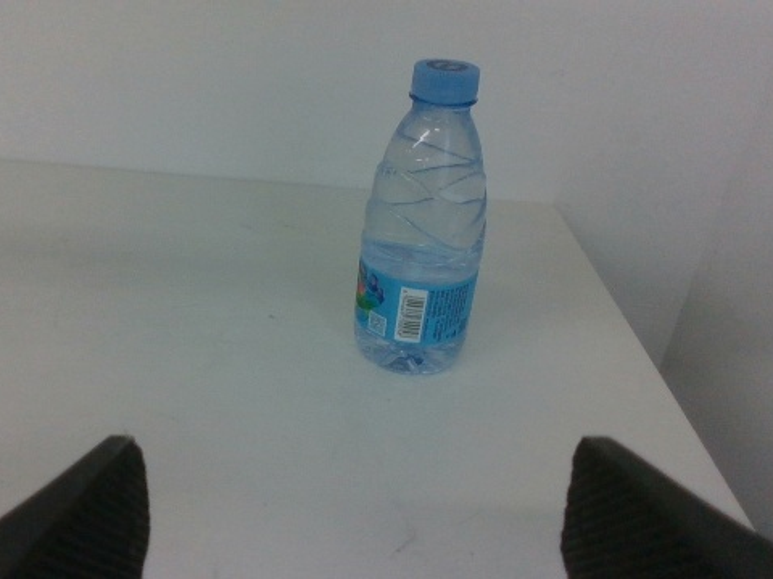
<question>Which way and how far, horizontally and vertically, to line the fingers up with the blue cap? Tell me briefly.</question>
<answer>Move the gripper 0.051 m to the right and 0.044 m up.</answer>
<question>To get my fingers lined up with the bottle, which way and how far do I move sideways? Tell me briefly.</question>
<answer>Looks like 0.044 m to the right.</answer>
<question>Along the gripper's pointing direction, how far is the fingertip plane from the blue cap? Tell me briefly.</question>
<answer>The blue cap is 0.261 m ahead.</answer>
